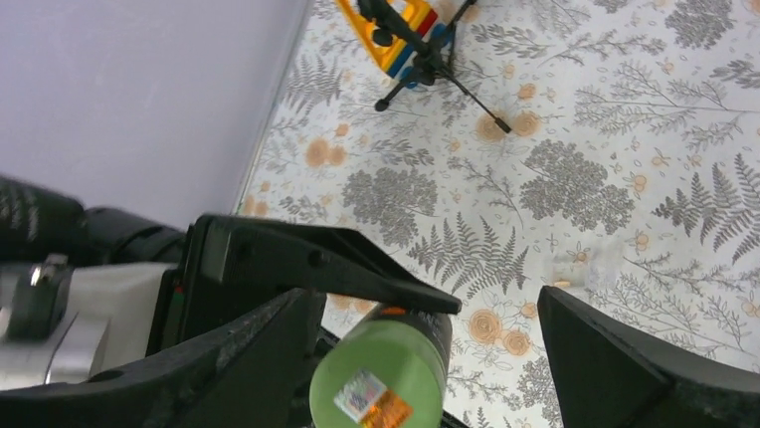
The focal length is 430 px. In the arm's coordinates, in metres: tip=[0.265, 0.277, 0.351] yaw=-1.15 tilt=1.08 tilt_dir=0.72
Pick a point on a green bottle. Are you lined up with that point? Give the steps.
Green bottle: pixel (379, 377)
Spot straight below the gripper: (588, 297)
Offset right in the picture ≈ -0.018 m
Offset up in the picture ≈ -0.029 m
Picture right, in the arm's axes = (cos(yaw), sin(yaw)) = (cos(-1.15), sin(-1.15)) = (0.408, -0.913)
Picture up, in the arm's axes = (-sin(yaw), cos(yaw)) = (0.913, 0.408)
Move = offset right * picture right + offset up * picture up = -0.018 * (0.408, -0.913) + (-0.029) * (0.913, 0.408) = (-0.034, 0.005) m
New position = tip + move = (0.265, 0.277) + (-0.034, 0.005) = (0.231, 0.282) m
Distance to move = sqrt((-0.034)^2 + 0.005^2) = 0.034 m
Lined up (within 0.02 m)? 0.034 >= 0.02, so no
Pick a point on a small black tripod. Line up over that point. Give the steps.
Small black tripod: pixel (432, 69)
Spot straight below the gripper: (588, 297)
Offset right in the picture ≈ -0.150 m
Offset up in the picture ≈ 0.265 m
Picture right, in the arm's axes = (cos(yaw), sin(yaw)) = (cos(-1.15), sin(-1.15)) = (0.408, -0.913)
Picture up, in the arm's axes = (-sin(yaw), cos(yaw)) = (0.913, 0.408)
Move = offset right * picture right + offset up * picture up = -0.150 * (0.408, -0.913) + 0.265 * (0.913, 0.408) = (0.181, 0.245) m
New position = tip + move = (0.265, 0.277) + (0.181, 0.245) = (0.446, 0.522) m
Distance to move = sqrt(0.181^2 + 0.245^2) = 0.305 m
Lined up before the move (within 0.02 m)? 0.305 >= 0.02, so no
